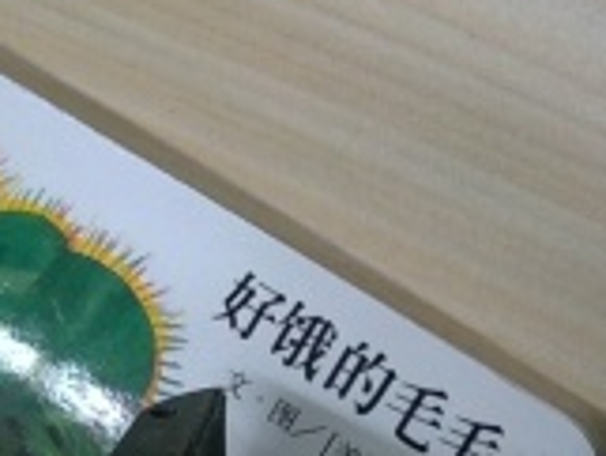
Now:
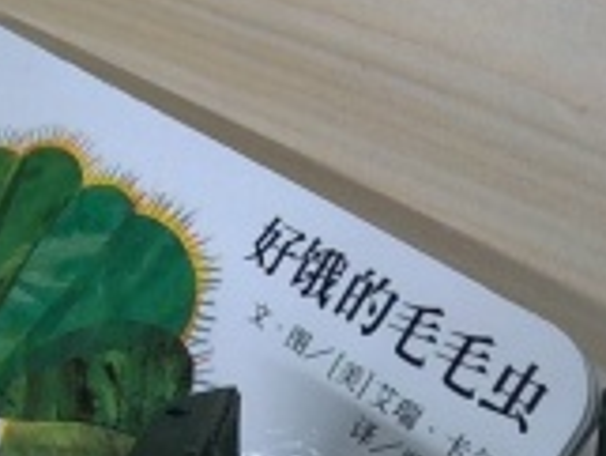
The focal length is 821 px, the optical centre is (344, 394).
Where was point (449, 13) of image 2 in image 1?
out of view
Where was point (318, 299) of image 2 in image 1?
moved
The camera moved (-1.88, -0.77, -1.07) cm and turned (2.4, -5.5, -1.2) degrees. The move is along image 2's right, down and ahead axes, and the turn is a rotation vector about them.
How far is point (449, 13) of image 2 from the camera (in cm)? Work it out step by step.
Same point in image 1: out of view, so can't triangulate
Estimated depth ≈ 14.9 cm
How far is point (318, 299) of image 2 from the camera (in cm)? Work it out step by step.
Same point in image 1: it moved, so can't triangulate
Estimated depth ≈ 14.1 cm
